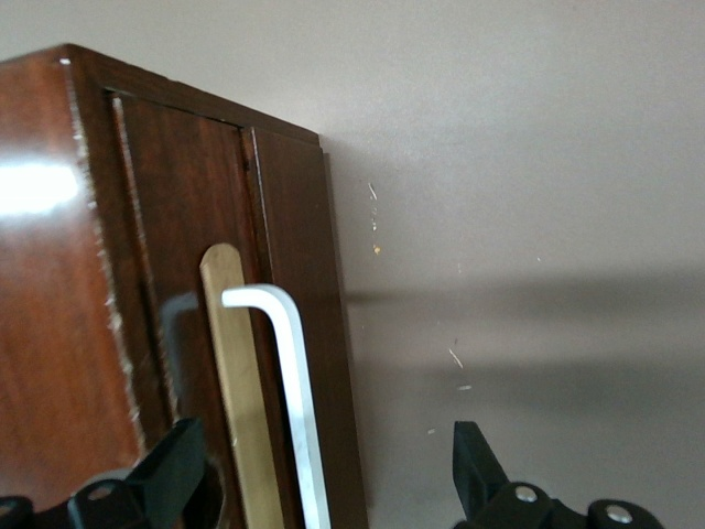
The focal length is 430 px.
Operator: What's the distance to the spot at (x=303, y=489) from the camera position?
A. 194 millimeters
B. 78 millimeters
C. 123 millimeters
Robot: A
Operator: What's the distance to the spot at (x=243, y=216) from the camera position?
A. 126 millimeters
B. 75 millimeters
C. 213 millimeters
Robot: C
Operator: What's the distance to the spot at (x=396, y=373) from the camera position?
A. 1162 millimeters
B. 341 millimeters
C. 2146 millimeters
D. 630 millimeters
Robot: B
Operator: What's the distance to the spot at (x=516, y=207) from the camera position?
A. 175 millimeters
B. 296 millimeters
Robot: B
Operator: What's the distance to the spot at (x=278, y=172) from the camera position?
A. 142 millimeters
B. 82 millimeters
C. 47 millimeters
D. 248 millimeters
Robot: D
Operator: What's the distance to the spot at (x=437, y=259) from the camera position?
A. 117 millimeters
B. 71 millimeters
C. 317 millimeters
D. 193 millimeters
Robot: C
